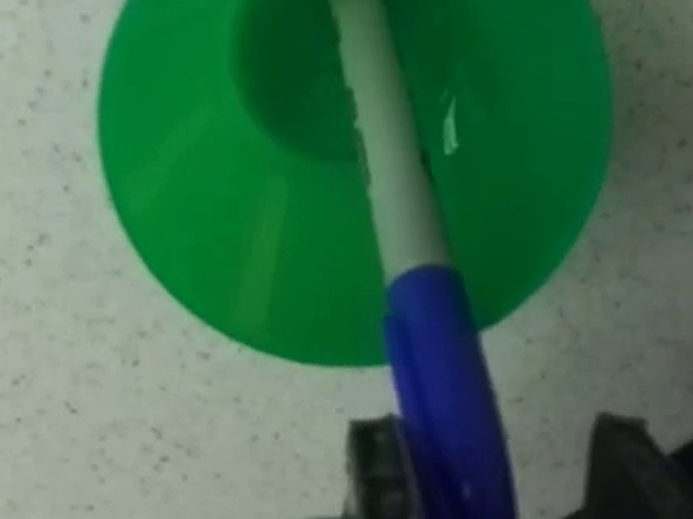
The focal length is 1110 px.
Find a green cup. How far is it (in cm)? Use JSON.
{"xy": [230, 160], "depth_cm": 18.6}
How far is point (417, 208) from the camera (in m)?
0.17
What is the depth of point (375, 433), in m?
0.16
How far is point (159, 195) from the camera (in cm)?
17.7
